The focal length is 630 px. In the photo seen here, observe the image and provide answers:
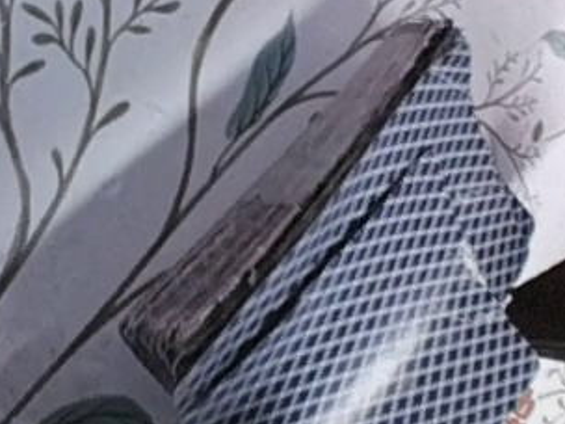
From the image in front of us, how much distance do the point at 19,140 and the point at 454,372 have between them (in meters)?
0.09

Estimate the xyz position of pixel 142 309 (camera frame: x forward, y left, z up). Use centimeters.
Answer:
(10.0, 2.3, -1.6)

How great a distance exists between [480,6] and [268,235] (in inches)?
4.28

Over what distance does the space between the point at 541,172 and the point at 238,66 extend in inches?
4.80

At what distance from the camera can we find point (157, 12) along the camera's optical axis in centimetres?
10.3

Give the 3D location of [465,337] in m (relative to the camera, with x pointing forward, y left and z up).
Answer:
(0.123, -0.037, -0.025)

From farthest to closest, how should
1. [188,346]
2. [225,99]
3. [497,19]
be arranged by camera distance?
1. [497,19]
2. [225,99]
3. [188,346]

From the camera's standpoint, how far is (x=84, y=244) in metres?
0.10

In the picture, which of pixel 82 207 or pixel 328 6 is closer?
pixel 82 207

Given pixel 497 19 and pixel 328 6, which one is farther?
pixel 497 19

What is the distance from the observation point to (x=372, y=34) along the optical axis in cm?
13.7

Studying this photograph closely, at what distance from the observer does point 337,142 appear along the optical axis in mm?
103

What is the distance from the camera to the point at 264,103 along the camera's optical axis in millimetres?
120

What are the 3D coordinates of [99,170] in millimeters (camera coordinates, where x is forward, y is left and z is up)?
(99, 30, 7)

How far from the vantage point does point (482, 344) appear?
0.12m

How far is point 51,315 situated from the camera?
0.315 ft

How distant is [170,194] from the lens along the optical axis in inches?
4.25

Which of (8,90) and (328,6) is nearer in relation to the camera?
(8,90)

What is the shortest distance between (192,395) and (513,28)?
0.14 m

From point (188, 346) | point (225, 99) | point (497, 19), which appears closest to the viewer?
point (188, 346)

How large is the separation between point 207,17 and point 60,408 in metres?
0.07

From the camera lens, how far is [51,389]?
9.7cm

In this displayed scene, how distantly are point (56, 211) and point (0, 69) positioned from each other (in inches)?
0.94
